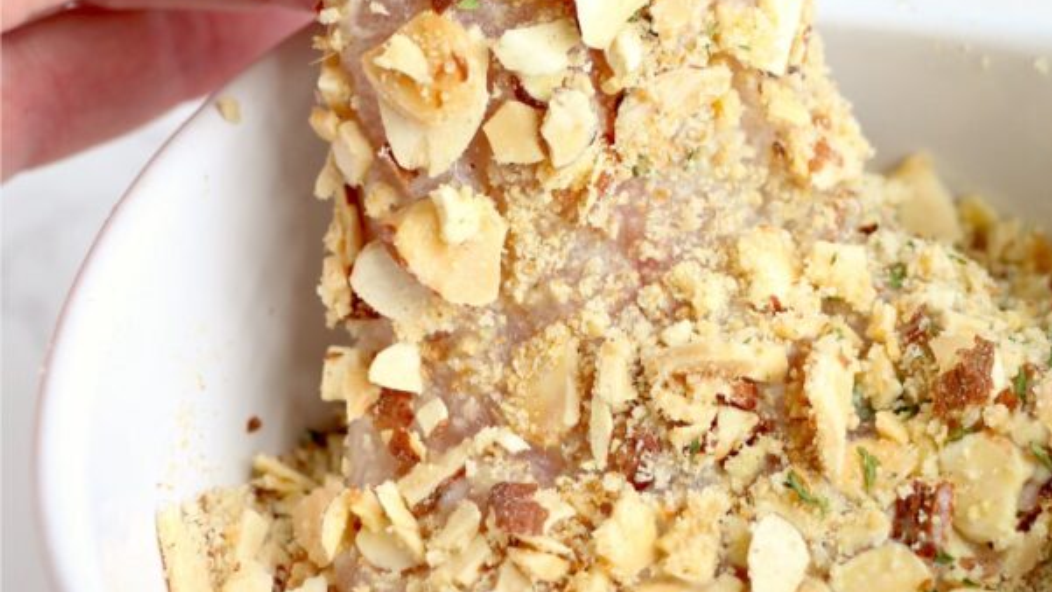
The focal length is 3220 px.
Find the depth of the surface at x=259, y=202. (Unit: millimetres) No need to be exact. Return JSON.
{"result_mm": 316}
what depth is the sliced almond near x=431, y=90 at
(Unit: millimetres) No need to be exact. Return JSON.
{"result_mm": 285}
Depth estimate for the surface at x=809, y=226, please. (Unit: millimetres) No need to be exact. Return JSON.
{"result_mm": 301}
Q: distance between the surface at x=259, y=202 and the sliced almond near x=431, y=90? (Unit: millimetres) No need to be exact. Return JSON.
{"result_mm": 38}
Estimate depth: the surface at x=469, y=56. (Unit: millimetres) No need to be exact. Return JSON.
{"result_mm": 284}
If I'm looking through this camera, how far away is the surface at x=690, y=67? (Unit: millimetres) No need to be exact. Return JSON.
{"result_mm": 290}
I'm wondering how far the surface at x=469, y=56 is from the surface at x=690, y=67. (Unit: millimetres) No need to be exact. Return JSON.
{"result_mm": 20}
